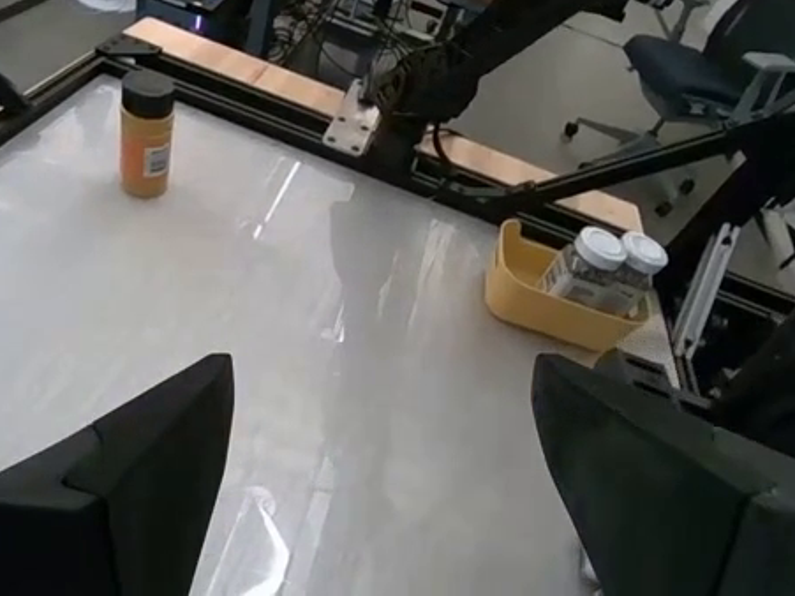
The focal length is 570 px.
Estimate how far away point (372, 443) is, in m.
0.442
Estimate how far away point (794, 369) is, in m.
0.284
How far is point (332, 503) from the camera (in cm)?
40.0
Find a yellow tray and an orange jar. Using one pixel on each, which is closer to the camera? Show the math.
Yellow tray: pixel (534, 311), depth ~ 55.7 cm
Orange jar: pixel (147, 87), depth ~ 49.9 cm
Compare the depths: 49.9 < 55.7
Closer to the camera: orange jar
